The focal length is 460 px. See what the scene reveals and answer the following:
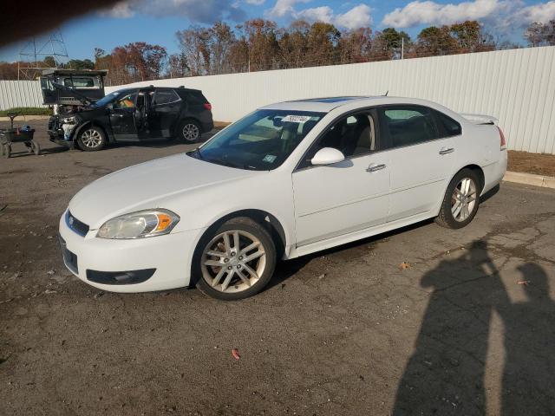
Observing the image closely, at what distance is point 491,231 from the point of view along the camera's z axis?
5.33m

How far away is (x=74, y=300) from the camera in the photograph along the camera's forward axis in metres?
3.80

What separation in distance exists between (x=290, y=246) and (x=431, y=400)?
1801 millimetres

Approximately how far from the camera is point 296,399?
2580 millimetres

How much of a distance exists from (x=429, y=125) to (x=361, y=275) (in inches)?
77.6

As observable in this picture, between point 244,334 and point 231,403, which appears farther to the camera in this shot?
point 244,334

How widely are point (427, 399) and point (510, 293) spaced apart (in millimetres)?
1672

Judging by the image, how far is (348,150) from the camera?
444cm

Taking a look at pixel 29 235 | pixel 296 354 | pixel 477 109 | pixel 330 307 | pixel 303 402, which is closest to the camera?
pixel 303 402

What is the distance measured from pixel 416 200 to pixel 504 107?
23.9 feet

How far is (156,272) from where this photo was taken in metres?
3.43

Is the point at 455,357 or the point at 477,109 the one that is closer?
the point at 455,357

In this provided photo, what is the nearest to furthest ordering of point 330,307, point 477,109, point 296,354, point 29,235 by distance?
point 296,354, point 330,307, point 29,235, point 477,109

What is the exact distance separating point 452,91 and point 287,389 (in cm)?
1083

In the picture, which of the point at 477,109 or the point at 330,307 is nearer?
the point at 330,307

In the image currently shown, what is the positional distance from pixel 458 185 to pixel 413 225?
691 mm

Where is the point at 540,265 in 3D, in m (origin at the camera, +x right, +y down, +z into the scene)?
(2.46, 0.54, 4.32)

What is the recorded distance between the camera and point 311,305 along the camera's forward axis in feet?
12.0

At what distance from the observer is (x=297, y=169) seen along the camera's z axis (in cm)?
400

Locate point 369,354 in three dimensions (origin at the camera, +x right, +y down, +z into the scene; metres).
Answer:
(0.60, 0.95, 2.99)

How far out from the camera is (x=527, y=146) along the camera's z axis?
1036 cm

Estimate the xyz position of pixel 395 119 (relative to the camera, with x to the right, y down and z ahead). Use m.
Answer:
(1.22, -0.92, 4.77)

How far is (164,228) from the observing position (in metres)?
3.43
